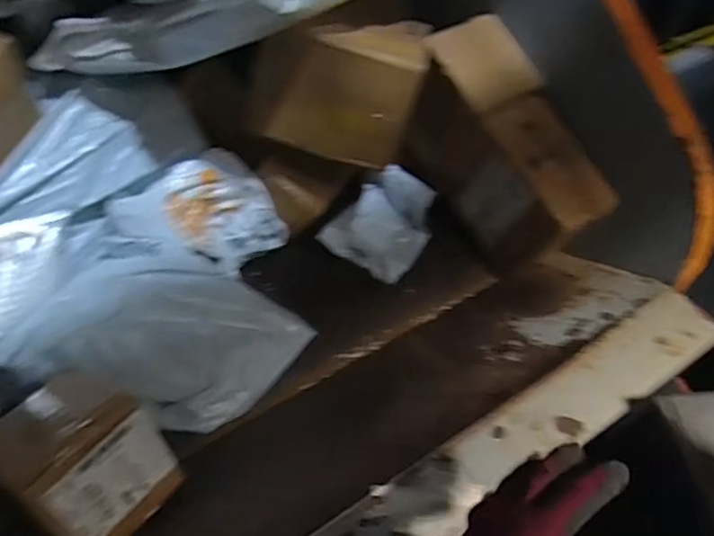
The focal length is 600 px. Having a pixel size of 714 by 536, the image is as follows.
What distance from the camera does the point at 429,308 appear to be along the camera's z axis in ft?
2.54

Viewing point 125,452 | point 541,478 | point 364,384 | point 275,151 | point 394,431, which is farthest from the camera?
point 275,151

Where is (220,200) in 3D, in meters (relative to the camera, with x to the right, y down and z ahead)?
(-0.163, -0.081, 0.717)

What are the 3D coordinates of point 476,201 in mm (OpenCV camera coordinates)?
(151, -84, 759)

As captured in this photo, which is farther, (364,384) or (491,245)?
(491,245)

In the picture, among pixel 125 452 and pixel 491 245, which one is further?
pixel 491 245

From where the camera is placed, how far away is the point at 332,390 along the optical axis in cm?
66.3

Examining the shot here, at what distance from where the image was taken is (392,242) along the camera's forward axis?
817mm

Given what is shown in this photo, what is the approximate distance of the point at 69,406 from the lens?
22.77 inches

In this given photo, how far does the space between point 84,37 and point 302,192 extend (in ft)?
0.94

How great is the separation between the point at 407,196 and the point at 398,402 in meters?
0.32

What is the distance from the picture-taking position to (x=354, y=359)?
2.334ft

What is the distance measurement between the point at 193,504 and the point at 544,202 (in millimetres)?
481

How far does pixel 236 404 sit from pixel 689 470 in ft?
1.41

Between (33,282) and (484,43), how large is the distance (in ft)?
1.92

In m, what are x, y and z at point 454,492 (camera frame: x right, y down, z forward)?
(0.085, 0.196, 0.522)

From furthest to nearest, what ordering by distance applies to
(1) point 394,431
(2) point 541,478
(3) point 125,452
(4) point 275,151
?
(4) point 275,151 > (1) point 394,431 > (3) point 125,452 > (2) point 541,478

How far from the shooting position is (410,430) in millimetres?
570

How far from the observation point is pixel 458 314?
746 millimetres

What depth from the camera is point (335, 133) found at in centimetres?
65.1

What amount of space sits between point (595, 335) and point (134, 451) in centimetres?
47.5

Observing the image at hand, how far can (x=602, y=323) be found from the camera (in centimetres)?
65.8

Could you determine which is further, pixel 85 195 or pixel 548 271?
pixel 548 271
